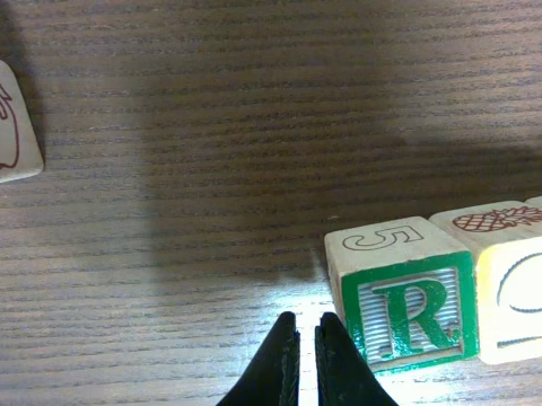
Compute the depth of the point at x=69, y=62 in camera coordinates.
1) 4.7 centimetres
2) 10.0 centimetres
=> 2
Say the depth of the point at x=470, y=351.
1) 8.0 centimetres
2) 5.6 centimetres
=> 1
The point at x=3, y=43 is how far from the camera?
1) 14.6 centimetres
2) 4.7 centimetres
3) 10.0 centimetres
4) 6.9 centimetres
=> 3
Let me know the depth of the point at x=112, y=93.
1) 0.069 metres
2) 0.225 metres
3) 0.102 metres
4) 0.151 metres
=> 3
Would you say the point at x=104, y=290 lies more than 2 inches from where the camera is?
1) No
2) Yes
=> 2
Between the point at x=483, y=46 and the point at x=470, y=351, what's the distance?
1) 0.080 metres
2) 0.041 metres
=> 1
